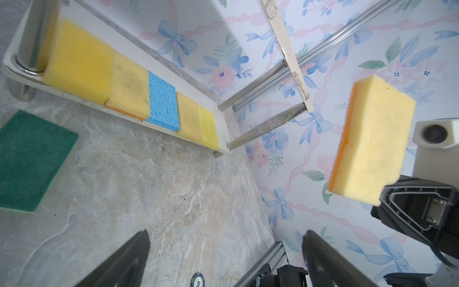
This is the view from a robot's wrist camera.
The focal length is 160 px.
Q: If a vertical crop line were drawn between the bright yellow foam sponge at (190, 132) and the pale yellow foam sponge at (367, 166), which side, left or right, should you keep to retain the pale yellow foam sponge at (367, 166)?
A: right
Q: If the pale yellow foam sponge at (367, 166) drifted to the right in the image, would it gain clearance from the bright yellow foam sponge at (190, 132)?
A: yes
